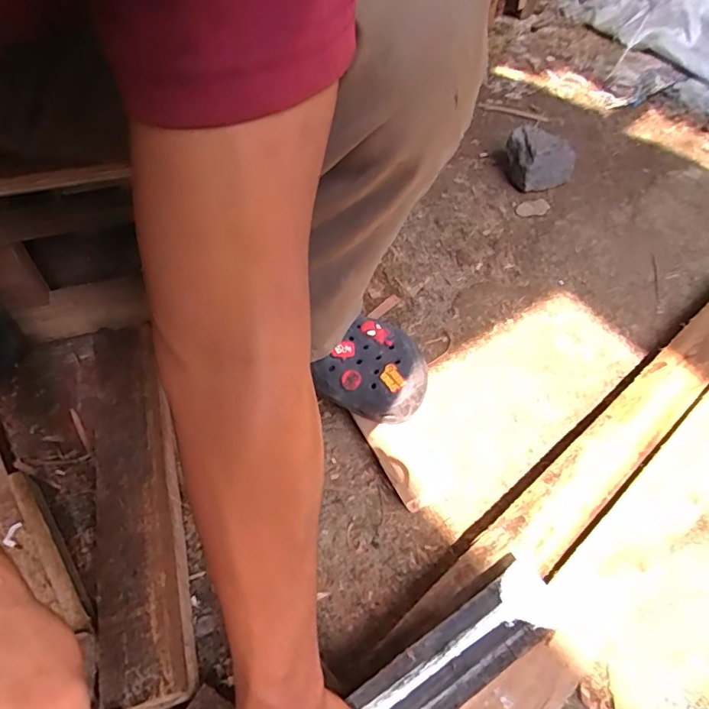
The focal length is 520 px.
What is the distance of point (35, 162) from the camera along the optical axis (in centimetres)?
47.5

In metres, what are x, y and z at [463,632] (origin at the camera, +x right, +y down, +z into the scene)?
(0.084, 0.213, 0.400)

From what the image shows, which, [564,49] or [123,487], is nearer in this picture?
[123,487]

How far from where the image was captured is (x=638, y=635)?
49.2cm

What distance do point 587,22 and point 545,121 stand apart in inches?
17.28

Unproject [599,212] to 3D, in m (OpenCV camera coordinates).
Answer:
(0.392, -0.228, 0.833)

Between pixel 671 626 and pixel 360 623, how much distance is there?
30.2cm

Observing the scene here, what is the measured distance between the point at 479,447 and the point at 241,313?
18.33 inches

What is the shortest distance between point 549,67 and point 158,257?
1.196 meters

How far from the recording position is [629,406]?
0.573 meters

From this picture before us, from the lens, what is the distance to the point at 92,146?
0.458 metres

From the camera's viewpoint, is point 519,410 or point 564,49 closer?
point 519,410

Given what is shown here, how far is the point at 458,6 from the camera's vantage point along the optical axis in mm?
223

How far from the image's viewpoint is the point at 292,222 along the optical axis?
7.96 inches

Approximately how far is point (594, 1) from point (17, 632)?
1.505m

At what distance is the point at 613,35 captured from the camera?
117.8 centimetres

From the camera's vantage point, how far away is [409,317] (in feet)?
2.410

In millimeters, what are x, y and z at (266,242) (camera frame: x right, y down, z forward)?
(-33, -42, 196)

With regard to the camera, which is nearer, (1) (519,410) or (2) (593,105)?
(1) (519,410)

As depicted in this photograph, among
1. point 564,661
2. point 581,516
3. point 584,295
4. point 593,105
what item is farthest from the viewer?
point 593,105

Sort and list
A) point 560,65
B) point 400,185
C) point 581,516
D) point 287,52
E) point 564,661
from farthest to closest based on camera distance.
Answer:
point 560,65, point 581,516, point 564,661, point 400,185, point 287,52

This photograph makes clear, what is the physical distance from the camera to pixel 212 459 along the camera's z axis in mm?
241

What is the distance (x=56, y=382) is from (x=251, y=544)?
1.692 feet
